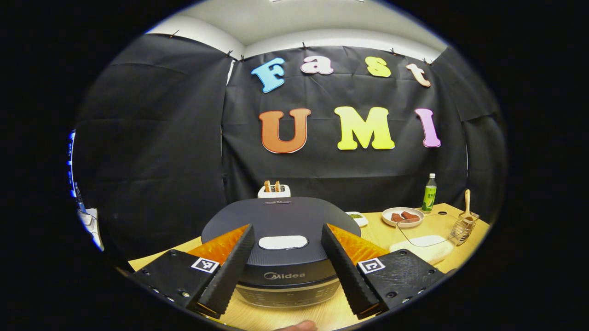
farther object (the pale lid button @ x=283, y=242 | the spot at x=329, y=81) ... the spot at x=329, y=81
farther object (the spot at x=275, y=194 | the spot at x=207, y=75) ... the spot at x=207, y=75
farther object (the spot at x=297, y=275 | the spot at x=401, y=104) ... the spot at x=401, y=104
